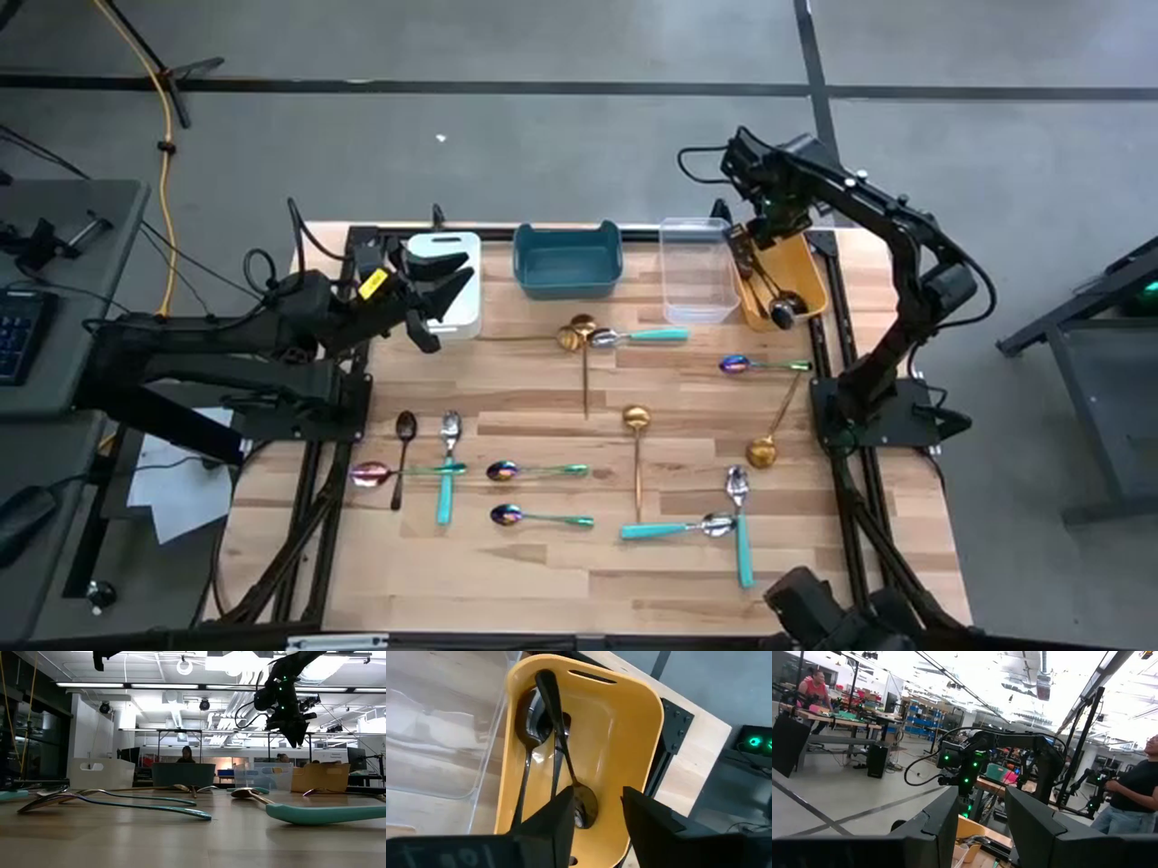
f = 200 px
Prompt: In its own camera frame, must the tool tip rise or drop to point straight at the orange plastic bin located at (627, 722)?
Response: up

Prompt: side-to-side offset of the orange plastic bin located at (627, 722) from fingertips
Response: 4.1 centimetres right

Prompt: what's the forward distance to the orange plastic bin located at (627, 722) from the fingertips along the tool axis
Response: about 12.7 centimetres

